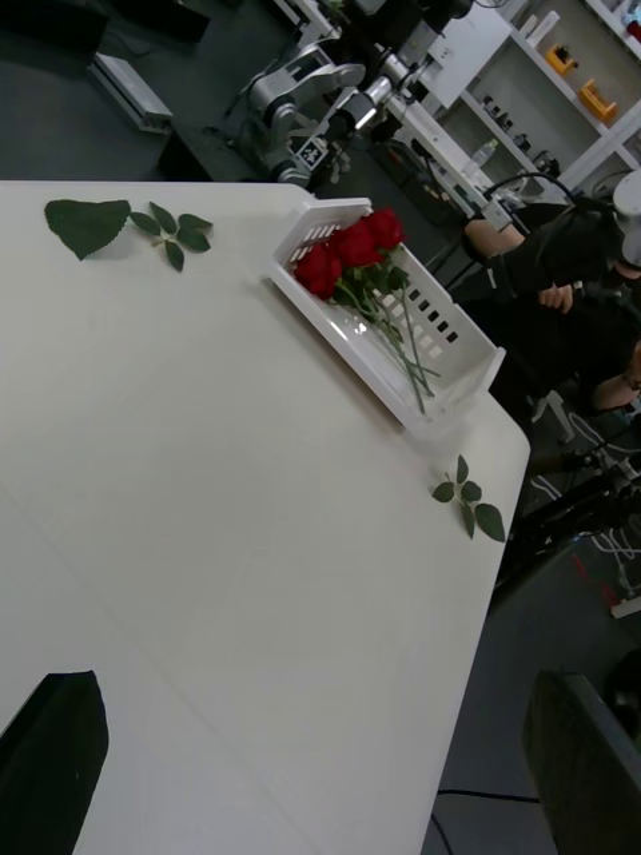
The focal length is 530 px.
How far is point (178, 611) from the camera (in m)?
0.399
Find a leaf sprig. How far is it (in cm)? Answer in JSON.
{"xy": [468, 497], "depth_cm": 76.2}
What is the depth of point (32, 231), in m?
0.532
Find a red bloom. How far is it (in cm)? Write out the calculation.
Location: (357, 245)
Edges: (346, 228), (363, 266)
Span in the image = √((363 − 346)² + (266 − 228)²) = 42 px
Physical span ≈ 6.1 cm
Distance from the camera = focal length × physical span ÷ span in the image = 530 × 6.1 ÷ 42 = 77.0 cm
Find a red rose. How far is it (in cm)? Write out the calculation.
Location: (319, 271)
Edges: (306, 255), (334, 283)
Span in the image = √((334 − 306)² + (283 − 255)²) = 40 px
Physical span ≈ 5.8 cm
Distance from the camera = focal length × physical span ÷ span in the image = 530 × 5.8 ÷ 40 = 76.8 cm
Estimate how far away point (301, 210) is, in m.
0.713
